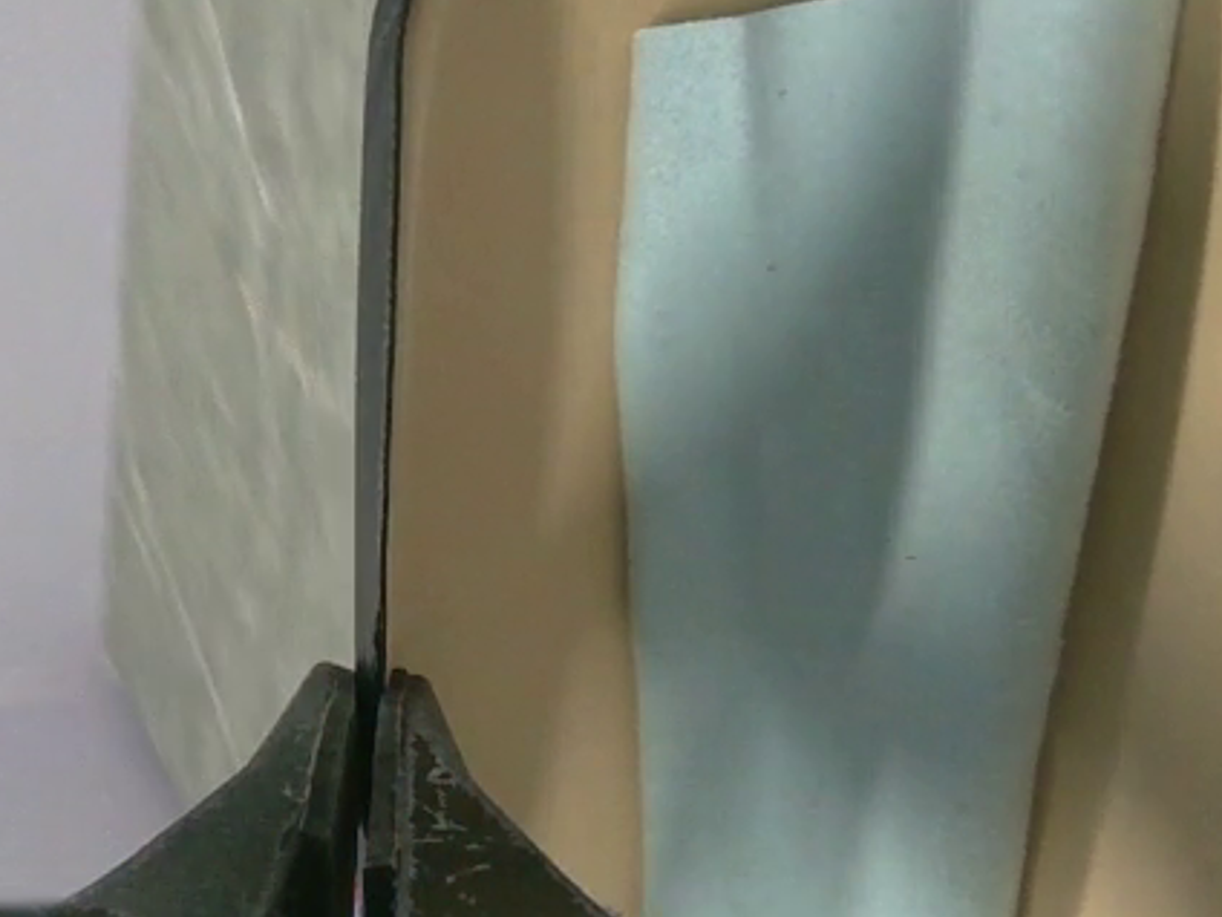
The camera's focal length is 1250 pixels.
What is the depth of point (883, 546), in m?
0.135
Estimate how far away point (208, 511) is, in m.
0.546
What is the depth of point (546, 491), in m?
0.147
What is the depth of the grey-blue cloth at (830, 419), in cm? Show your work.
Real size ~ 5.1 cm
Edge pixels: (621, 403), (1098, 441)
Apparent size = sqrt((1098 - 621)**2 + (441 - 403)**2) = 479 px
Depth = focal length * real size / apparent size = 1250 * 5.1 / 479 = 13.3 cm
